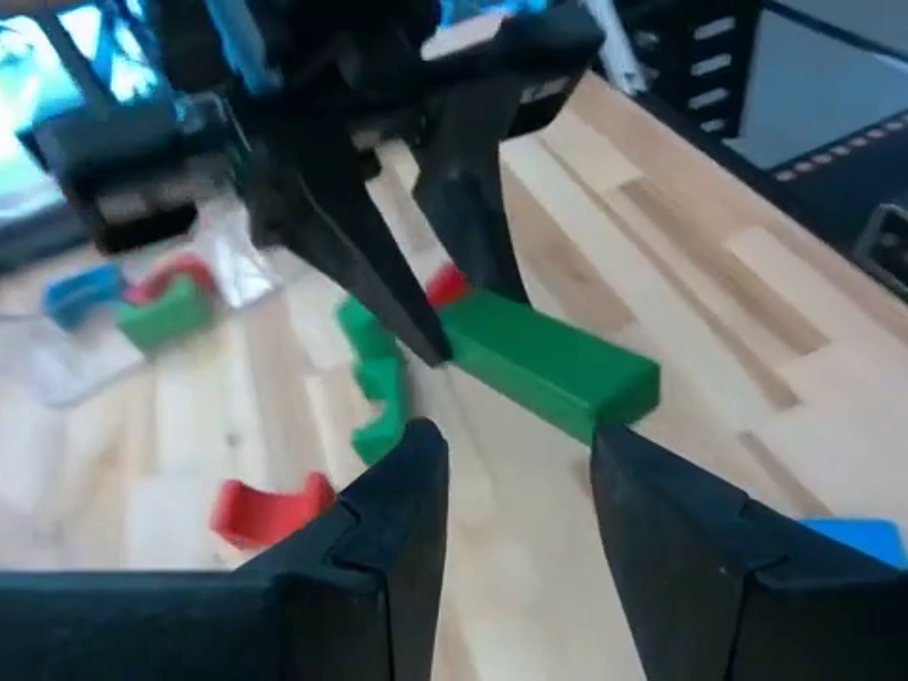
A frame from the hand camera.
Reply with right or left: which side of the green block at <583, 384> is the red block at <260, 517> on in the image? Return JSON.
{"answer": "left"}
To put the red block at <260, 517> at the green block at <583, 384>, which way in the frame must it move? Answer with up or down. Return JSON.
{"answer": "up"}
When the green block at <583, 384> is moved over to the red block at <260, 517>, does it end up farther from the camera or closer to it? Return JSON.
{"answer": "farther"}
